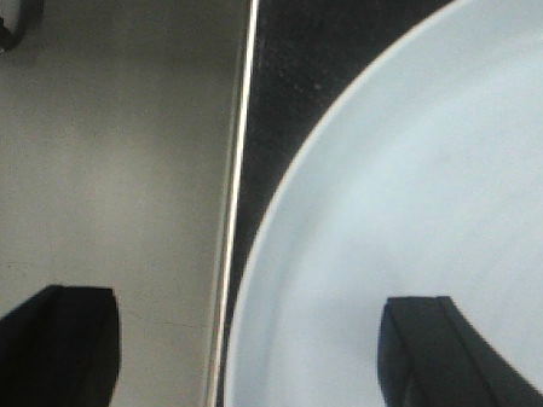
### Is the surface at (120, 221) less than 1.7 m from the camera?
yes

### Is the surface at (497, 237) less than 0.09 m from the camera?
no

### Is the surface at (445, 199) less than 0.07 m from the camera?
no

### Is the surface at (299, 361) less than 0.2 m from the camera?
yes

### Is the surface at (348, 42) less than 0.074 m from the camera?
no

